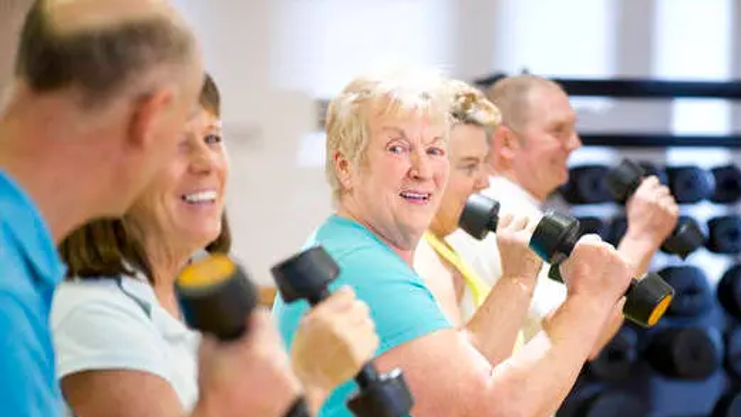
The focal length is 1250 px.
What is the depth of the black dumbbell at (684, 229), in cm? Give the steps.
Edges: (613, 166), (692, 251)
Physical size: about 27.4 cm
Size in the image = sqrt((692 - 613)^2 + (251 - 166)^2) = 116 px
Depth = focal length * physical size / size in the image = 1250 * 27.4 / 116 = 295.3 cm
